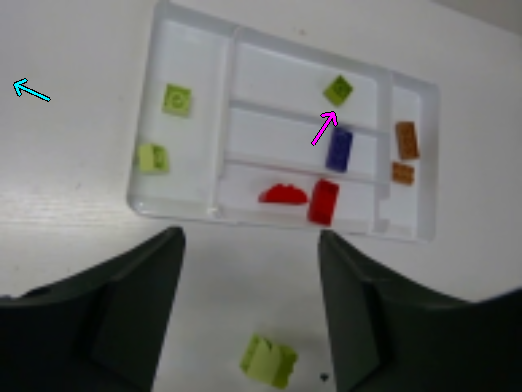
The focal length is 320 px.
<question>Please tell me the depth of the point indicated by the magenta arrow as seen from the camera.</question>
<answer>20.0 inches.</answer>
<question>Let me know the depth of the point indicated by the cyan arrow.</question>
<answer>14.6 inches.</answer>
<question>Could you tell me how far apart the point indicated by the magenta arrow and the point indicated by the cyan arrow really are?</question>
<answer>16.7 inches.</answer>
